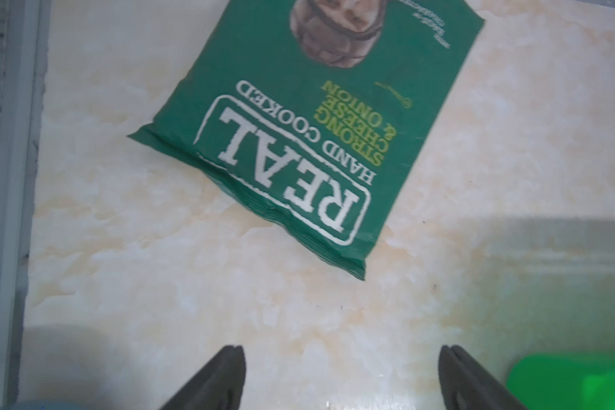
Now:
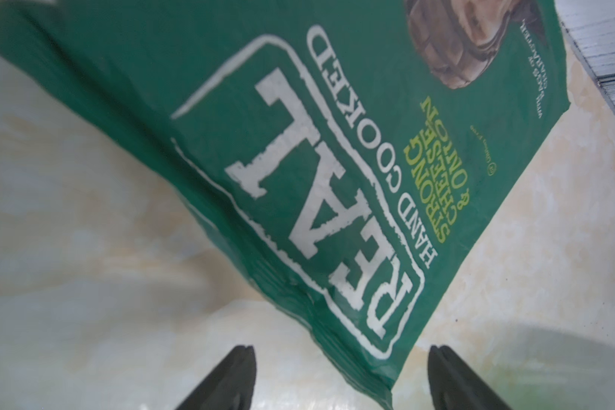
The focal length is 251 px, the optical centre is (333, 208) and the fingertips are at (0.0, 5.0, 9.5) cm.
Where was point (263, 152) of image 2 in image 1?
[230, 144]
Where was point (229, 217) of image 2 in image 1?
[228, 179]
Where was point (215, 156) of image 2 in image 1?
[213, 153]
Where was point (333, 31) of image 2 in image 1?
[252, 77]
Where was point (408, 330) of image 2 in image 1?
[365, 227]
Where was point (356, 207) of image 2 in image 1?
[287, 155]
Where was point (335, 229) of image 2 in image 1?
[277, 169]
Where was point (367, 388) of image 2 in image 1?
[339, 264]
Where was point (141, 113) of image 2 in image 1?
[187, 149]
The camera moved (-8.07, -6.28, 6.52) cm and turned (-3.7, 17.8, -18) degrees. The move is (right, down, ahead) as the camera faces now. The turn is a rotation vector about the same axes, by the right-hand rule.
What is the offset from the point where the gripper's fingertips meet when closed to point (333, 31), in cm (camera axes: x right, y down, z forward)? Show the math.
Match in image 1: (252, 77)
Lens distortion: small
Corrected for the turn = (252, 77) rotated by (3.7, -17.8, 18) degrees = (208, -1)
Disparity in x = 208 - 333 = -125 px
Pixels from centre = 208 - 333 = -125 px
Depth = (focal length * move right - pixels from centre * move ahead) / disparity = (251 * (-8.07) - (-125) * 6.52) / (-125) = (-2025.57 - (-815)) / (-125) = -1210.57 / (-125) = 9.7 cm
Right of the camera ≈ 0.0 cm
Down from the camera ≈ -6.5 cm
Offset = (right, down, depth) - fingertips = (0.0, -6.5, 9.7) - (0.0, 5.0, 9.5) = (0.0, -11.5, 0.2) cm
If I closed now, would that point be between the fingertips? no
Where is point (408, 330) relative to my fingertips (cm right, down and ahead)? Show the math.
Match in image 1: (365, 227)
Lens distortion: small
Corrected for the turn = (365, 227) rotated by (3.7, -17.8, 18) degrees = (283, 208)
Disparity in x = 283 - 408 = -125 px
Pixels from centre = 283 - 333 = -50 px
Depth = (focal length * move right - pixels from centre * move ahead) / disparity = (251 * (-8.07) - (-50) * 6.52) / (-125) = (-2025.57 - (-326)) / (-125) = -1699.57 / (-125) = 13.6 cm
Right of the camera ≈ 4.1 cm
Down from the camera ≈ 6.1 cm
Offset = (right, down, depth) - fingertips = (4.1, 6.1, 13.6) - (0.0, 5.0, 9.5) = (4.1, 1.1, 4.1) cm
If I closed now, would that point be between the fingertips? no
